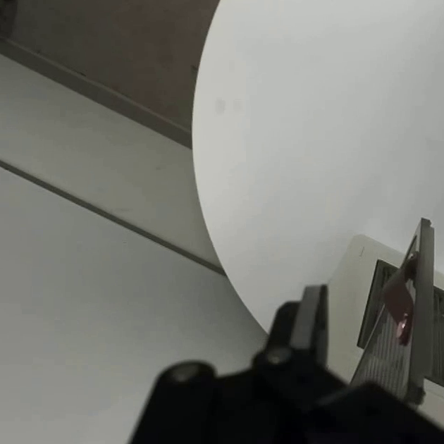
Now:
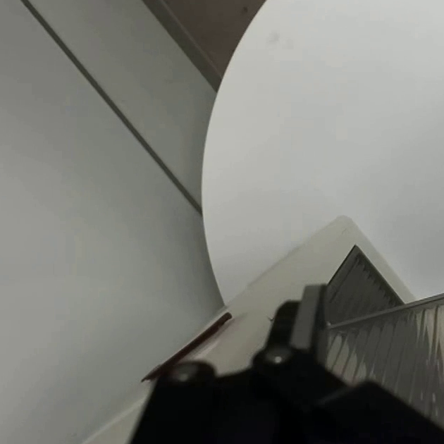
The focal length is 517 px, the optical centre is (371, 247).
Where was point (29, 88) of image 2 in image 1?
[42, 240]
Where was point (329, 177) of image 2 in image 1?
[328, 206]
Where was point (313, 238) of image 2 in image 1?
[339, 266]
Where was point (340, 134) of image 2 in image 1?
[320, 163]
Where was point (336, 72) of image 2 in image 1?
[289, 109]
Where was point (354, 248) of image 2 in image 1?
[379, 263]
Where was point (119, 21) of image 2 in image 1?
[91, 134]
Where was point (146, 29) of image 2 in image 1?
[117, 128]
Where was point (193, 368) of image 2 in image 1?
on the gripper
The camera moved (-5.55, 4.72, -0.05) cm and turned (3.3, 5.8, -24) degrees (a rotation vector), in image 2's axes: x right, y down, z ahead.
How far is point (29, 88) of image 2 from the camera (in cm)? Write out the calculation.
Match in image 1: (42, 240)
Lens distortion: small
Corrected for the turn = (42, 240) rotated by (-3.3, -5.8, 24) degrees = (-5, 116)
Shift in x = -5 - 29 = -34 px
Pixels from centre = -5 - 371 = -376 px
Depth = (focal length * move right - pixels from centre * move ahead) / shift = (517 * (-5.55) - (-376) * (-0.05)) / (-34) = (-2869.35 - 18.8) / (-34) = -2888.15 / (-34) = 84.9 cm
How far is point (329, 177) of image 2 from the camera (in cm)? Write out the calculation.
Match in image 1: (328, 206)
Lens distortion: small
Corrected for the turn = (328, 206) rotated by (-3.3, -5.8, 24) degrees = (291, 210)
Shift in x = 291 - 329 = -38 px
Pixels from centre = 291 - 371 = -80 px
Depth = (focal length * move right - pixels from centre * move ahead) / shift = (517 * (-5.55) - (-80) * (-0.05)) / (-38) = (-2869.35 - 4) / (-38) = -2873.35 / (-38) = 75.6 cm
